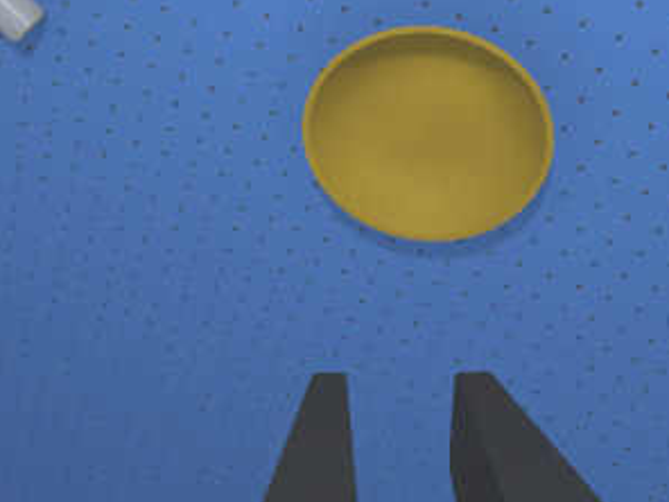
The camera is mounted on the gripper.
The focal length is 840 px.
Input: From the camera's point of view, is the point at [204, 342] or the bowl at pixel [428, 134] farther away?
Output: the point at [204, 342]
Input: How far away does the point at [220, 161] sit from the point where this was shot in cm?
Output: 42.1 centimetres
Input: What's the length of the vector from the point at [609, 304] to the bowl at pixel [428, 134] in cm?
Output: 13.1 centimetres
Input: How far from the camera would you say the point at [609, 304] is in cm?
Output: 42.9 centimetres
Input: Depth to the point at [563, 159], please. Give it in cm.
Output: 38.2 centimetres
